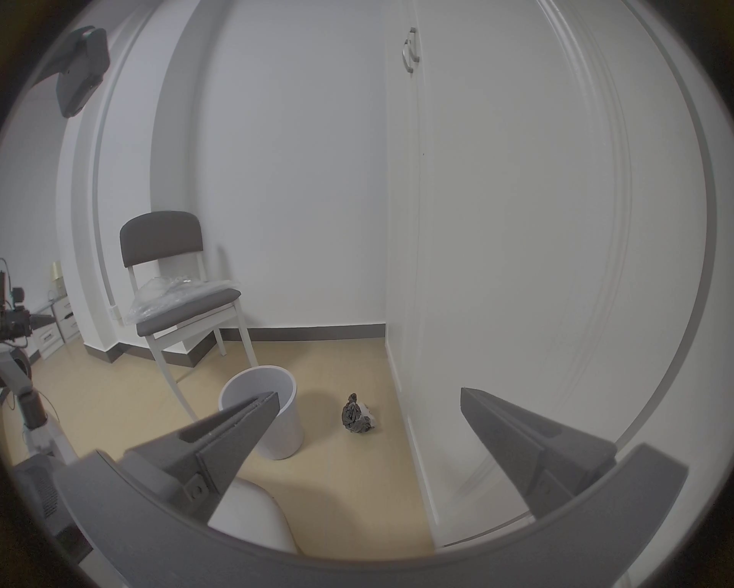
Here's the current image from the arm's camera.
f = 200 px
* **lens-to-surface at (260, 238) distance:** 918 millimeters
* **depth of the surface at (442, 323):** 298 millimeters
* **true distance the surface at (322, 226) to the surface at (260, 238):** 329 millimeters
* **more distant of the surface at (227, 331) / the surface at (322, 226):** the surface at (227, 331)
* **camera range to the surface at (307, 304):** 1063 millimeters
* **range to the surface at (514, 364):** 145 millimeters
